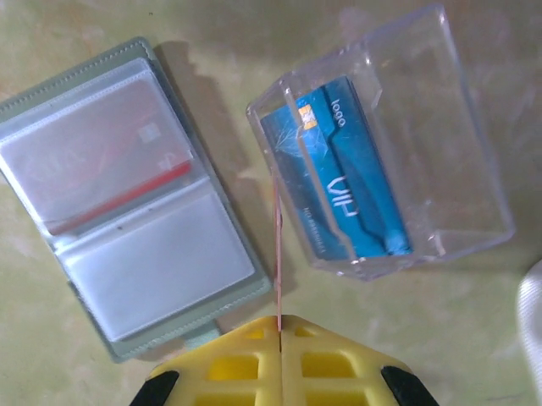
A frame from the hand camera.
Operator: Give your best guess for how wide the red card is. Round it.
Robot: About 6 cm, judging by the image.
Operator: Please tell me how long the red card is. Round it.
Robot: Around 9 cm, longest side.
